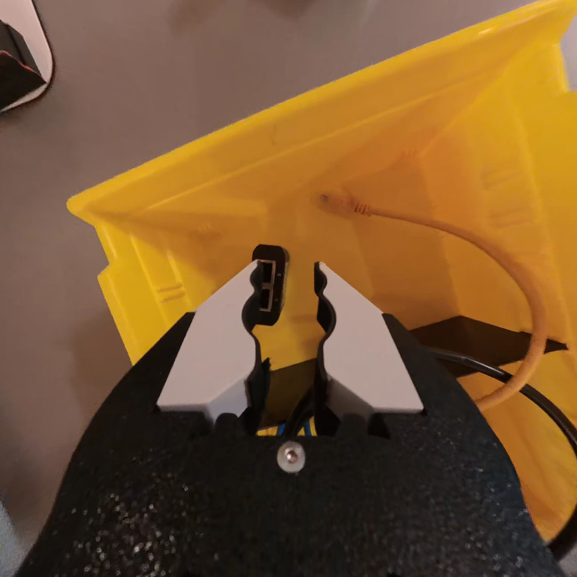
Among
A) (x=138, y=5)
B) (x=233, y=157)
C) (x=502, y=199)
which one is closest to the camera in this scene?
(x=233, y=157)

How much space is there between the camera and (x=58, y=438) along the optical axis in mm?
241

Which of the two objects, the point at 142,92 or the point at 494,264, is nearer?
the point at 494,264

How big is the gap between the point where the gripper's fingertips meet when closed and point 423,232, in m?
0.121

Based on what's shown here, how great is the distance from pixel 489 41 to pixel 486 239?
9.7 cm

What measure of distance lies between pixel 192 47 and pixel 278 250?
0.595 feet

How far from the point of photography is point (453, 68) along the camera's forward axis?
0.100m

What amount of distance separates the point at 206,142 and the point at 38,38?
23.2cm

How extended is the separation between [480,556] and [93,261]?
27.9cm

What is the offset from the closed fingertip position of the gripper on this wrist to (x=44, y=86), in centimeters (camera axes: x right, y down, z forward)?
(-19.7, -14.8, 4.3)

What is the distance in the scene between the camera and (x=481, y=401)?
0.125 metres

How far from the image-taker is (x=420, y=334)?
189 mm

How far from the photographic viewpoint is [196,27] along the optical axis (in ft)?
0.613

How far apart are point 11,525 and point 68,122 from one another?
0.411 meters

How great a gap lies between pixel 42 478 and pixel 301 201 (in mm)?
376

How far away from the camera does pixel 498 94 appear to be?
11.6 centimetres

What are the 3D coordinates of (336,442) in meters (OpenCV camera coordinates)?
(0.010, 0.033, 0.052)

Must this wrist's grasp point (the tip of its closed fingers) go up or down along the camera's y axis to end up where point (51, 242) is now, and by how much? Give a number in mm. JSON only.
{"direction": "up", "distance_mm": 26}

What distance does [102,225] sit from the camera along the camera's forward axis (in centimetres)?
11.6

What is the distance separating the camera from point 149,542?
3.9 cm

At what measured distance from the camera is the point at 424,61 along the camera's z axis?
0.091 meters

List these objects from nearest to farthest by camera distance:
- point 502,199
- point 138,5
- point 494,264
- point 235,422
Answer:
point 235,422 < point 502,199 < point 494,264 < point 138,5

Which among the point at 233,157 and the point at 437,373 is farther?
the point at 233,157

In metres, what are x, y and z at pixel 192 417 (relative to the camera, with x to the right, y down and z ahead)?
(-0.024, 0.032, 0.060)

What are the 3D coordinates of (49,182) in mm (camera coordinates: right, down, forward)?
(-206, -91, 209)

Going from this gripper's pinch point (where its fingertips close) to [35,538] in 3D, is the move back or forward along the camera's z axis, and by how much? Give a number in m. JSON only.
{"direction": "forward", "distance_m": 0.107}
